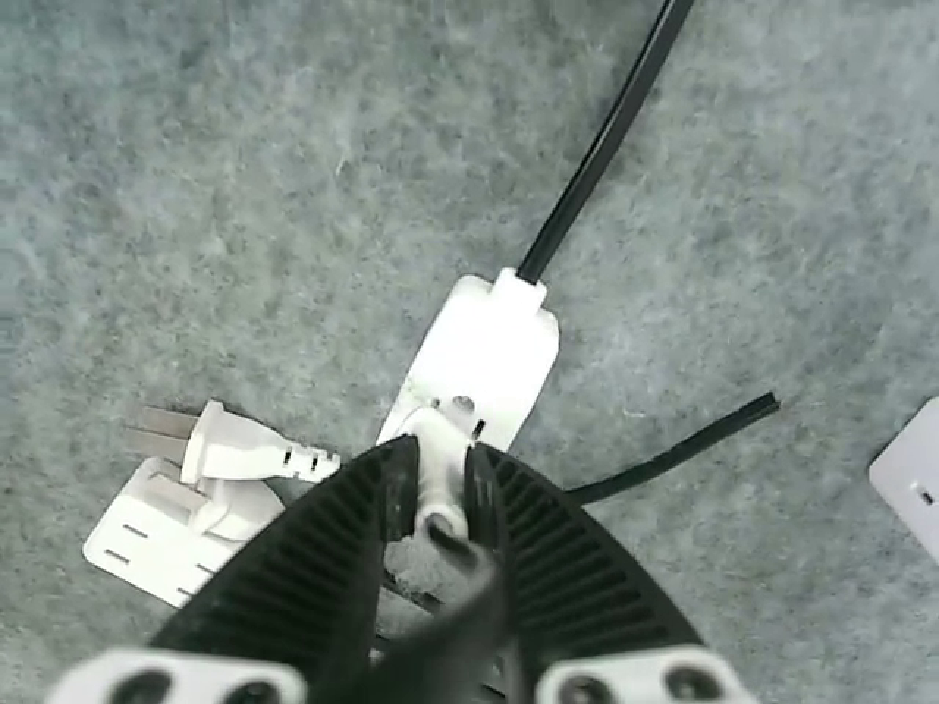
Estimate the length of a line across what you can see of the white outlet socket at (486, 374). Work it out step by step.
Actual size ≈ 2.9 cm
Endpoints: (421, 343), (536, 399)
Size in pixels = √((536 - 421)² + (399 - 343)²) = 128 px
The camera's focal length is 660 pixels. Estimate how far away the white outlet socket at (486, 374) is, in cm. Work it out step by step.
Depth = focal length · actual size / size in pixels = 660 · 2.9 / 128 = 15.0 cm
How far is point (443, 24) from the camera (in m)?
0.137
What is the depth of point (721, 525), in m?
0.191
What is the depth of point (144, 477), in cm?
17.6
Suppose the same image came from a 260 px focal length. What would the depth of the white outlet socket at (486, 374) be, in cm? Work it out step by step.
Depth = focal length · actual size / size in pixels = 260 · 2.9 / 128 = 5.9 cm
